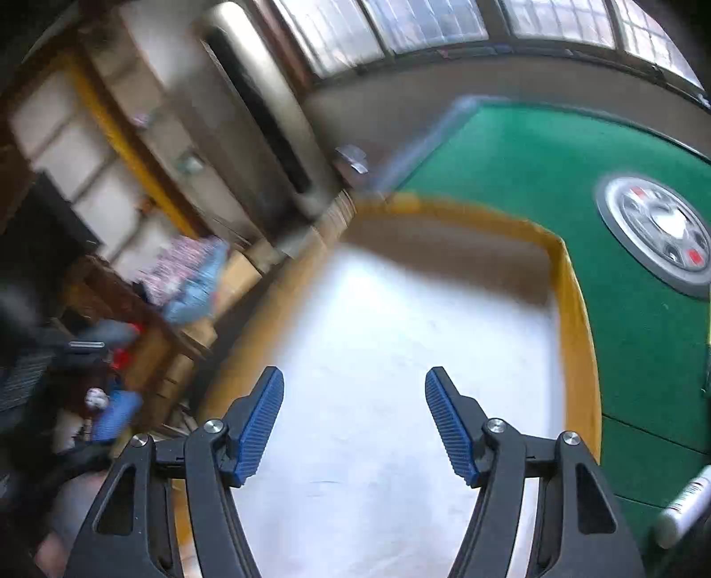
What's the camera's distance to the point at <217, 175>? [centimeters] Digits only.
127
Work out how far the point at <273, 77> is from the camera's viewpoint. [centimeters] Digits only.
102
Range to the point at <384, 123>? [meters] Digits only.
1.02
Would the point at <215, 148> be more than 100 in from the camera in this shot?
No.
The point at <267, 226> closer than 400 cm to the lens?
Yes.
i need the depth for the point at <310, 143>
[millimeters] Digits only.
1275
